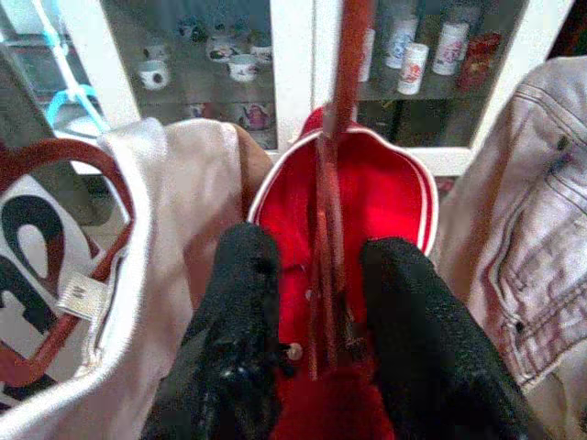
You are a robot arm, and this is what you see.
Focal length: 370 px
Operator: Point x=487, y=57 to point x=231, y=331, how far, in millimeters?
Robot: 779 mm
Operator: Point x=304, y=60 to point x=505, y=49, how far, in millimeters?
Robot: 350 mm
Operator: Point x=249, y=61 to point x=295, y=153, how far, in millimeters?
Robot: 556 mm
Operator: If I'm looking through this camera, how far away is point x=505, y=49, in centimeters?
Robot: 62.5 cm
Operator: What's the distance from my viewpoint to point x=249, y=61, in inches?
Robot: 26.8 in
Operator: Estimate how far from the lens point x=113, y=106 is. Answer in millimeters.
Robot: 672 mm
